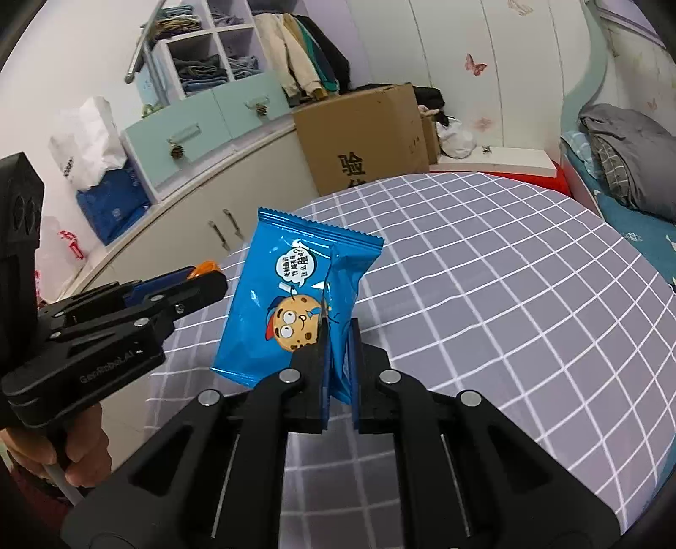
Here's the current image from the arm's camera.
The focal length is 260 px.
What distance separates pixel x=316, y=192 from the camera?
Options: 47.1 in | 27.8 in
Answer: 47.1 in
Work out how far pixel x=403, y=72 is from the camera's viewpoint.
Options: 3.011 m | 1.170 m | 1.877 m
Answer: 1.170 m
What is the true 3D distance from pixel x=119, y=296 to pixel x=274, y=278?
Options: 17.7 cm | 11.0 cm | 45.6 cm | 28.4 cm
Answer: 11.0 cm
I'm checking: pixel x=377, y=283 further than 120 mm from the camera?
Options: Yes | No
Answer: Yes
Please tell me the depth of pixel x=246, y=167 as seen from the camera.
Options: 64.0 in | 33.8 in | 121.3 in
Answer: 33.8 in
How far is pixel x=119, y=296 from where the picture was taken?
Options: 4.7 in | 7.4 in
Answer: 4.7 in
